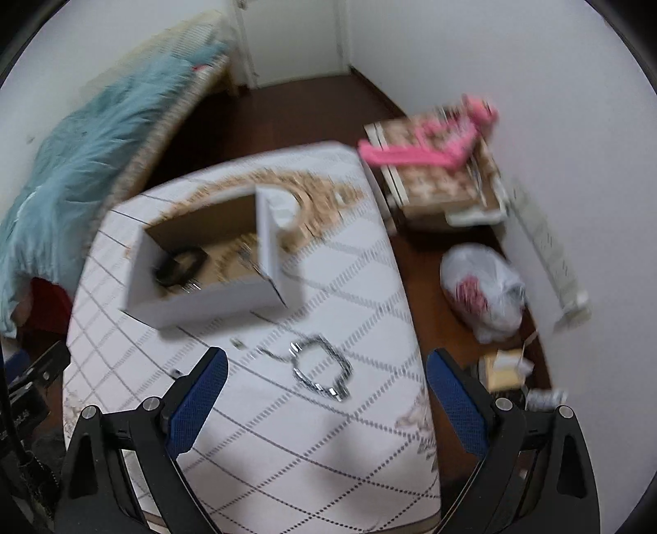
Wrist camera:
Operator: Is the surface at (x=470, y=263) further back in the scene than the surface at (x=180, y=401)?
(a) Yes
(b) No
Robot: (a)
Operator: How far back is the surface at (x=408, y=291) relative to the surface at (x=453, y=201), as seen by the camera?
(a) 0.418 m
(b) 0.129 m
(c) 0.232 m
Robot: (b)
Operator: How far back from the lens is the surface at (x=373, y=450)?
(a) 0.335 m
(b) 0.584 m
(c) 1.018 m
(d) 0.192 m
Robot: (d)
